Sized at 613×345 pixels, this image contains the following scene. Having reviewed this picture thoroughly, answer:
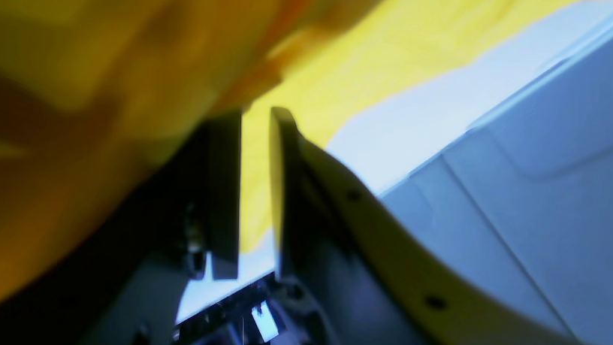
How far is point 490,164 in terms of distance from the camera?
23.47 inches

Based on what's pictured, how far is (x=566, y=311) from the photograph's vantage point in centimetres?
60.7

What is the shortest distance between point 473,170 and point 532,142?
0.301 ft

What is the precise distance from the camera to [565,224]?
1.834 ft

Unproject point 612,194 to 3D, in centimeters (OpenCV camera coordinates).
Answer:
(33.6, 2.3, 50.7)

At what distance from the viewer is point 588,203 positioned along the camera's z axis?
1.734 ft

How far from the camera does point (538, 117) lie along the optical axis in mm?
529

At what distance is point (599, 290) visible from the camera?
1.844ft

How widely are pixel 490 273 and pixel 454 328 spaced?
670 millimetres

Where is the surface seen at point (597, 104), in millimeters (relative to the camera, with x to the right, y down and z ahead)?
(307, -73, 480)

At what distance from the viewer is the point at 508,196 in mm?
597

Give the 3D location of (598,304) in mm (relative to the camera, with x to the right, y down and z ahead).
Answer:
(360, 164, 571)

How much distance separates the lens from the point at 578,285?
1.903 feet

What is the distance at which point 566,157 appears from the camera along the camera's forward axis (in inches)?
20.66
